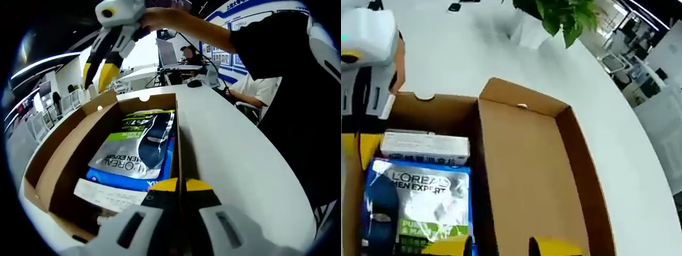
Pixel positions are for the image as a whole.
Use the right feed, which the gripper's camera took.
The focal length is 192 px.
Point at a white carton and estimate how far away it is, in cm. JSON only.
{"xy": [424, 145], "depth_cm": 23.6}
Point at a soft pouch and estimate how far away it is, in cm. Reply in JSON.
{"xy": [420, 216], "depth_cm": 19.4}
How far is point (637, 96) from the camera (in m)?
2.77
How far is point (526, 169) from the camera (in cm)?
24.9
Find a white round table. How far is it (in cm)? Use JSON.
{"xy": [461, 47], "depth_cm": 48.8}
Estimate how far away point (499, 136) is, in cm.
25.4
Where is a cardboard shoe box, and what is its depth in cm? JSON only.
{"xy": [588, 175], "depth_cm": 26.3}
